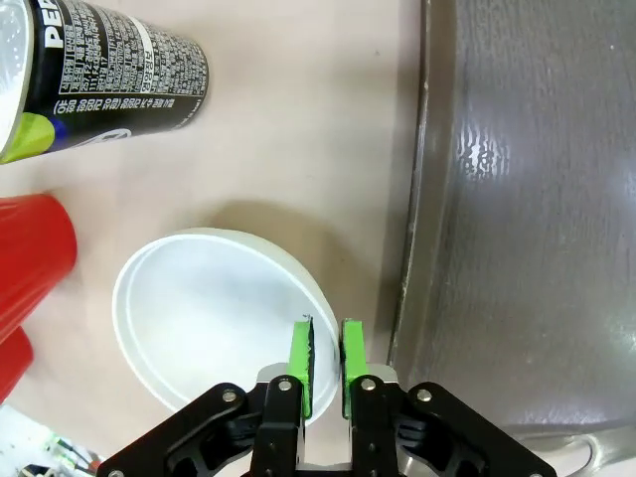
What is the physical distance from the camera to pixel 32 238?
161 mm

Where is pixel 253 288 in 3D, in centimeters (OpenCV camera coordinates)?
(-3.3, 2.0, 17.0)

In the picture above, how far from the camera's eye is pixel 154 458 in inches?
2.69

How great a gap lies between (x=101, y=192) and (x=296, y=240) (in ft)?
0.401

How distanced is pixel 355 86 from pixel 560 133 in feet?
0.328

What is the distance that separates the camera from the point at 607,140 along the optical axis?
0.134 metres

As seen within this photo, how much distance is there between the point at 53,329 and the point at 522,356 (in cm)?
34.8

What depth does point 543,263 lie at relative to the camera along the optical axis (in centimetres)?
16.2

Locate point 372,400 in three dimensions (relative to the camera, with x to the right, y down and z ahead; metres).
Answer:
(0.013, 0.042, 0.091)

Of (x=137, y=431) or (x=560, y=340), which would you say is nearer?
(x=560, y=340)

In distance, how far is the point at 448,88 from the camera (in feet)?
0.461

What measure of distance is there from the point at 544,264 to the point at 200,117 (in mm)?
189

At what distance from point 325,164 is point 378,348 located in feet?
0.342

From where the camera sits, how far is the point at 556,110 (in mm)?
135

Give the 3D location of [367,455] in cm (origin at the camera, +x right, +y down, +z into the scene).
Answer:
(1.0, 4.7, 7.1)

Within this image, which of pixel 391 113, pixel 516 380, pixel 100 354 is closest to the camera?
pixel 391 113

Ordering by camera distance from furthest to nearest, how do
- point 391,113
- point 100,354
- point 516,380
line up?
point 100,354 → point 516,380 → point 391,113

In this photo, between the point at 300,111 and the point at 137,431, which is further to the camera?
the point at 137,431

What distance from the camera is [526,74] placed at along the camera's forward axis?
132 mm

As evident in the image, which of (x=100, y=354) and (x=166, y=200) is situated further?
(x=100, y=354)

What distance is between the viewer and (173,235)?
0.140 metres

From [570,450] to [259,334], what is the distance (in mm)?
256

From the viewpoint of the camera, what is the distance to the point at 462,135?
0.147 meters
